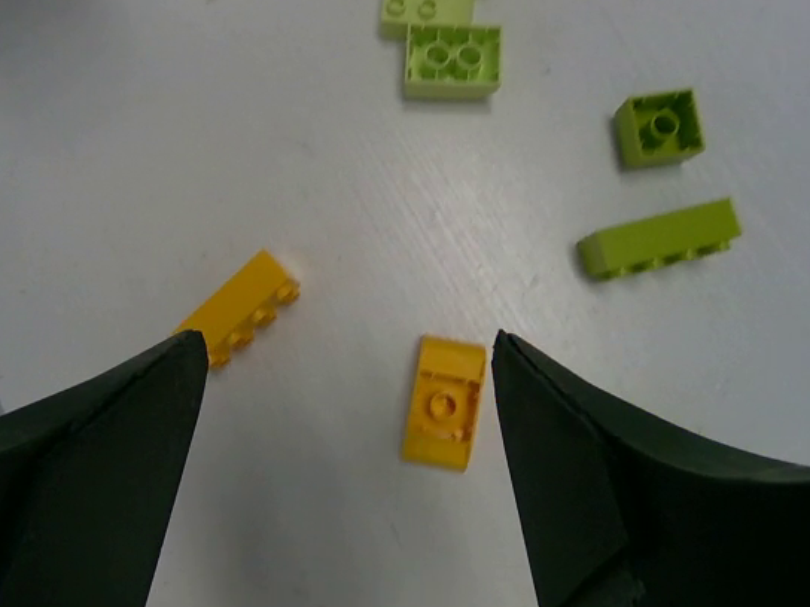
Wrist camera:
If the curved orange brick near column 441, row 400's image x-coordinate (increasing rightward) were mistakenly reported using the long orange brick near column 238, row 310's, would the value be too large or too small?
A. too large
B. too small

B. too small

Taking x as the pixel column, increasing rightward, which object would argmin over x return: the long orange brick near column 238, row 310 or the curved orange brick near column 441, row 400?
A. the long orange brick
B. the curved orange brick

A. the long orange brick

